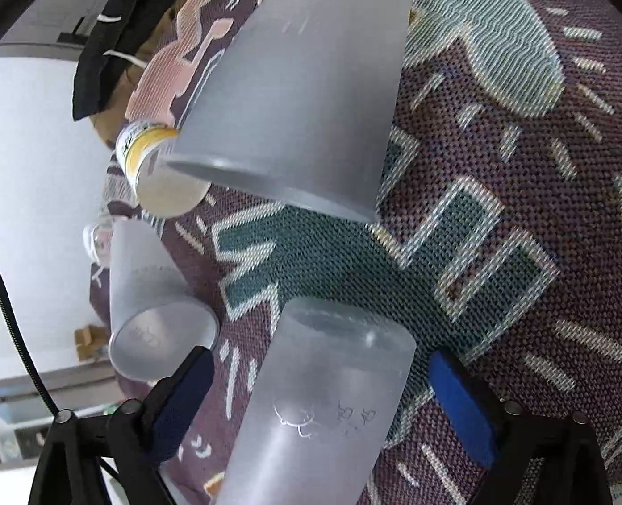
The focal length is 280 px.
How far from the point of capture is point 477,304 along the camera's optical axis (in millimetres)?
96

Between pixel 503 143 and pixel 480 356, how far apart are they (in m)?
0.091

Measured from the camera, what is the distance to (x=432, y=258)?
10.9cm

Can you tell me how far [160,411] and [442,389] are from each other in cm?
10.3

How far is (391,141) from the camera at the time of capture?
4.70 inches

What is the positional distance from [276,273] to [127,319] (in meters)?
0.099

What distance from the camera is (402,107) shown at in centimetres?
11.5

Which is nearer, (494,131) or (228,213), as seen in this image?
(494,131)

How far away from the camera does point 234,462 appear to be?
0.296 feet

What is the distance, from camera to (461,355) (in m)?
0.099

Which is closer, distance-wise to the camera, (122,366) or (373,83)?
(373,83)

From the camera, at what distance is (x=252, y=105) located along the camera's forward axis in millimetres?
65

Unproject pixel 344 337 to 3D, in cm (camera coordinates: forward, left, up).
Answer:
(8.3, -1.1, -2.7)

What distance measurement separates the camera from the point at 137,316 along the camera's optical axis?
0.145 metres

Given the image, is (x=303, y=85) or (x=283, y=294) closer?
(x=303, y=85)

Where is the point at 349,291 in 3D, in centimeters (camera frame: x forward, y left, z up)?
(13.3, -1.9, -1.9)

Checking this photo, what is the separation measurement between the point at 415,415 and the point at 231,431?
0.554ft

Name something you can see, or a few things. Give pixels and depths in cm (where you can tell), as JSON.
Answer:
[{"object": "yellow-labelled cup", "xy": [154, 167], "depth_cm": 16.0}, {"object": "smaller frosted cup", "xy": [149, 305], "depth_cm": 14.5}, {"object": "frosted clear cup", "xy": [315, 421]}, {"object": "patterned woven cloth", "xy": [515, 242], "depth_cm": 8.7}, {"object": "large frosted cup", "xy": [306, 100], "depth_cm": 6.8}]
